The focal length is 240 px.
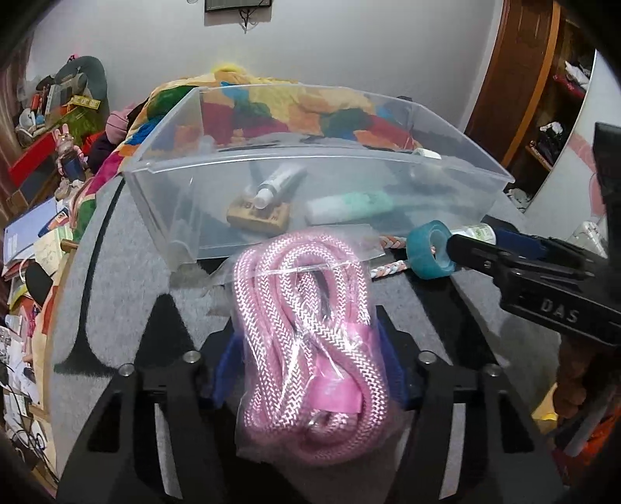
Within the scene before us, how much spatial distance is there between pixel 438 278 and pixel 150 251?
0.205 meters

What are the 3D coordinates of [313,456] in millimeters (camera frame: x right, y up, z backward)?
(1, -81, -68)

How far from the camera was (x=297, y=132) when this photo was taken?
0.237 metres

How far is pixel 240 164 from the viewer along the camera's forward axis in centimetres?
9.5

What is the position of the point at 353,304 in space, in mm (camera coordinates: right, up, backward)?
(20, -25, -107)

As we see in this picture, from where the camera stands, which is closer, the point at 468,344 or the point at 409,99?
the point at 468,344

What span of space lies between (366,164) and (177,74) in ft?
5.588

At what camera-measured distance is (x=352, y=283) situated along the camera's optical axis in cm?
11.4

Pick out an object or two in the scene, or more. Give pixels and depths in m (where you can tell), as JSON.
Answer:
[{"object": "bagged pink rope", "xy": [307, 330]}, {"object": "clear plastic bin", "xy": [186, 217]}, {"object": "wooden block", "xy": [260, 211], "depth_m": 0.120}, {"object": "braided cord", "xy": [388, 268]}]

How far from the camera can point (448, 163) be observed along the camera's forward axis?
117 mm

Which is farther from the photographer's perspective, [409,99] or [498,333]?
[409,99]

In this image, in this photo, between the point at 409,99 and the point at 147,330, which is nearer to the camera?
the point at 147,330

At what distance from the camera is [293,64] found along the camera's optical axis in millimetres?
1240

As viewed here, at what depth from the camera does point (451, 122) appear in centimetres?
182.4

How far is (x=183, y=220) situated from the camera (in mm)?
111

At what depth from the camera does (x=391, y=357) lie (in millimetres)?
81

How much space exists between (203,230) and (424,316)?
0.462 ft

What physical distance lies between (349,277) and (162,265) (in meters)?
0.119
